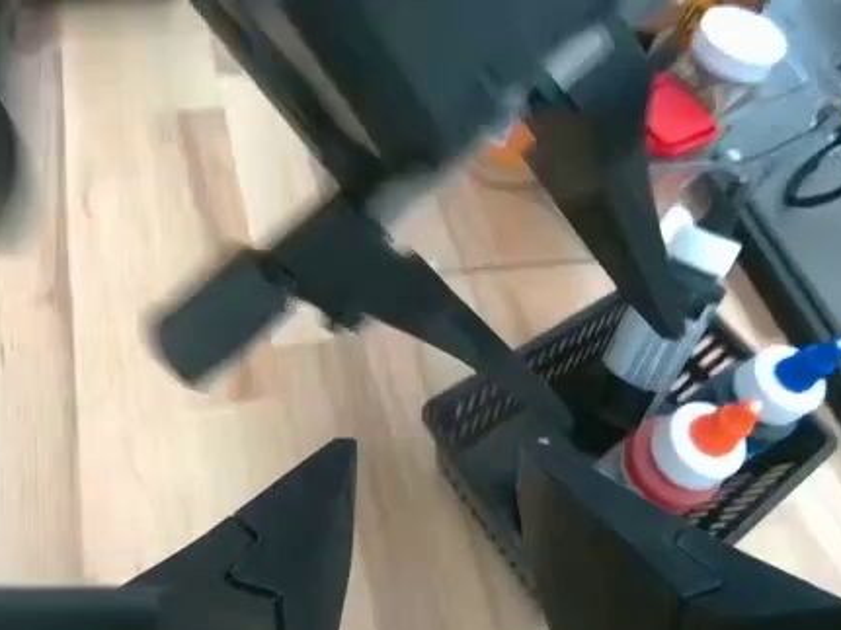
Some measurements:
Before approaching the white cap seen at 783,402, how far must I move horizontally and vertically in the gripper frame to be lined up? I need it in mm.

To center the white cap seen at 783,402 on the tool axis, the gripper moves 133 mm to the right and 42 mm down.

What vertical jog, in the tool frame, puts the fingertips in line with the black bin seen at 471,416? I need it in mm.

The up/down move of the end effector in its own frame that lines it up with the black bin seen at 471,416 is 69 mm down.

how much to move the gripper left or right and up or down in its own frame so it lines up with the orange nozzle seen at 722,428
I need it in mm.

Shift 97 mm to the right and 38 mm down.

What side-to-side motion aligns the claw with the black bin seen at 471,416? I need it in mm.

25 mm to the right or so.

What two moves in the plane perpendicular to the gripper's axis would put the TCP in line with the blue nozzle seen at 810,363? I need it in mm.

The sideways and vertical offset from the gripper's axis to the blue nozzle seen at 810,363 is 137 mm to the right and 25 mm down.

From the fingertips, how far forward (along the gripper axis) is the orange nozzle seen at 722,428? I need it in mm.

Looks like 87 mm.

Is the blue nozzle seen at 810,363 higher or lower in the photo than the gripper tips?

The blue nozzle seen at 810,363 is higher in the photo.

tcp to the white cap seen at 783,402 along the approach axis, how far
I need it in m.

Roughly 0.11 m.

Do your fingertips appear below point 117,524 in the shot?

No.

